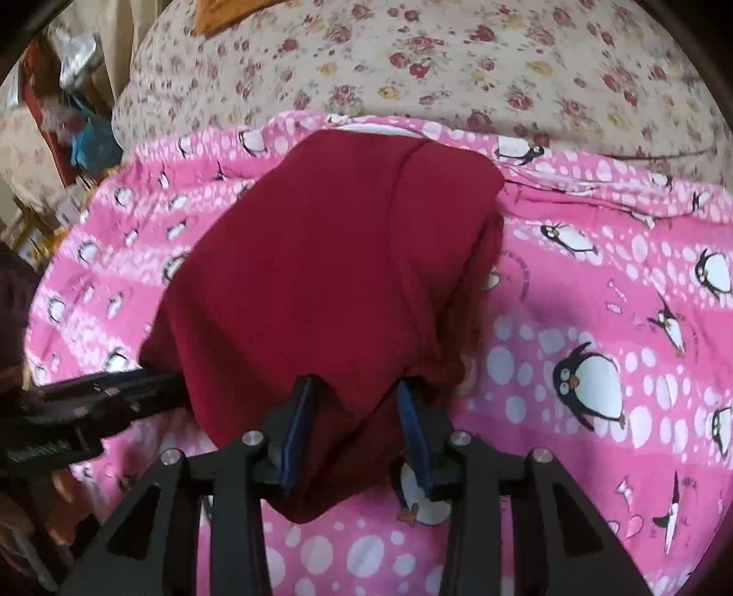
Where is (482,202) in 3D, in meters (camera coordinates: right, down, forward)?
(0.074, -0.064, 0.142)

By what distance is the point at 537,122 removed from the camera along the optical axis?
18.2 cm

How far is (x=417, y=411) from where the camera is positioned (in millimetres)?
90

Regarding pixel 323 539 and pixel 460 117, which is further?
pixel 460 117

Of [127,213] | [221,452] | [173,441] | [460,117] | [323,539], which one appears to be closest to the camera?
[221,452]

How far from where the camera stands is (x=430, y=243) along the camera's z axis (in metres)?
0.128

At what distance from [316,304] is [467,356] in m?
0.087

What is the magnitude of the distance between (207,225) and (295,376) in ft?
0.958

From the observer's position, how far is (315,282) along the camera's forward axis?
12.9 cm

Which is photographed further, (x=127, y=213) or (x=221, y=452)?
(x=127, y=213)

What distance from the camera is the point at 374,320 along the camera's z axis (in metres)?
0.114

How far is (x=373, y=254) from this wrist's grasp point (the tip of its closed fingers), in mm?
65

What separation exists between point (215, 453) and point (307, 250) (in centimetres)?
10.3

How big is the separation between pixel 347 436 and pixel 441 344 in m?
0.059

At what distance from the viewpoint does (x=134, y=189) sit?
42.2 cm

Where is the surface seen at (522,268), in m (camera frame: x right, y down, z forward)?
(0.118, -0.032, 0.170)

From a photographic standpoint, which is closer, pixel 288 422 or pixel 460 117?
pixel 288 422

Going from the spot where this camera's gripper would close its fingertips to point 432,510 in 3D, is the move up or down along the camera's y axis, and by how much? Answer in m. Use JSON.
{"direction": "down", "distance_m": 0.055}

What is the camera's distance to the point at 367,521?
106 mm

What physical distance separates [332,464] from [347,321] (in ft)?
0.197

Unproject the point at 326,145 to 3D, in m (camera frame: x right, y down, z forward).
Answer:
(-0.023, -0.140, 0.204)

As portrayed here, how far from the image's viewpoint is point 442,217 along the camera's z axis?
0.136 metres

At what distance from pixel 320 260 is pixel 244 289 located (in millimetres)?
41

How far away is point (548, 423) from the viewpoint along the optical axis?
109mm

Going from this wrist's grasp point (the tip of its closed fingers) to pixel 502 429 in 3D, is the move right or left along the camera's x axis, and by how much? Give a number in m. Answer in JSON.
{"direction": "right", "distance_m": 0.072}

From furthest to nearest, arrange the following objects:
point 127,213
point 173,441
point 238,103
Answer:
point 127,213, point 238,103, point 173,441

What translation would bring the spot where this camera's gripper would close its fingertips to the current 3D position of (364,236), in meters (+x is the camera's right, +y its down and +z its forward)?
(0.004, -0.074, 0.006)
